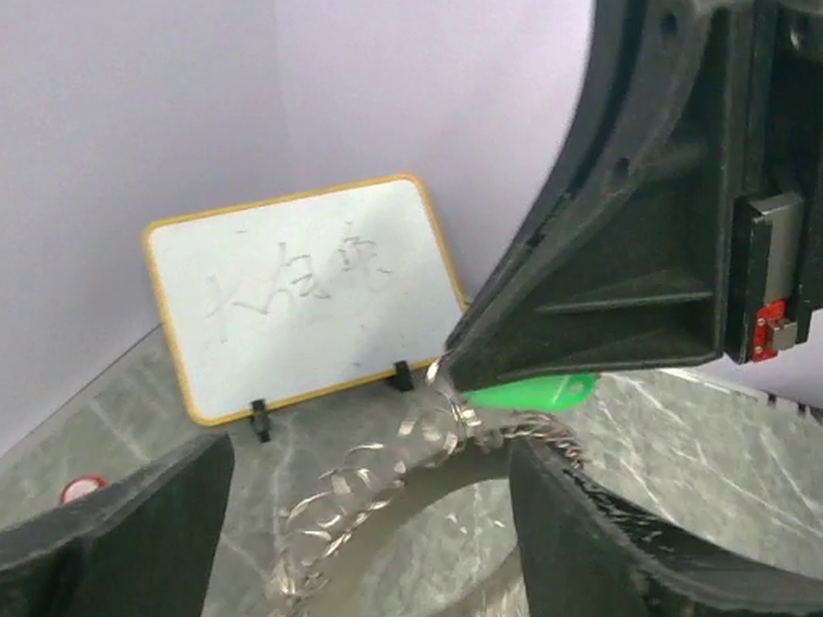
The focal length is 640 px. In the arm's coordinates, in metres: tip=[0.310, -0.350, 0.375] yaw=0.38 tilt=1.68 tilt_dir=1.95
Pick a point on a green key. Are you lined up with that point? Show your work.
Green key: at (534, 396)
Spot straight below the gripper: below the image
Error right in the image ≈ 0.045 m
Error up in the image ≈ 0.056 m
Image right, in the arm's axes = (cos(yaw), sin(yaw)) = (cos(0.38), sin(0.38)) = (0.929, 0.371)
Image up, in the arm's axes = (-sin(yaw), cos(yaw)) = (-0.371, 0.929)
Move = error right × image right + error up × image up = 0.045 × (0.929, 0.371) + 0.056 × (-0.371, 0.929) = (0.021, 0.069) m
Target = tip + move = (0.310, -0.350) + (0.021, 0.069) = (0.331, -0.281) m
Length of the move = √(0.021² + 0.069²) = 0.072 m
Lined up (within 0.02 m)? 0.072 ≥ 0.02, so no
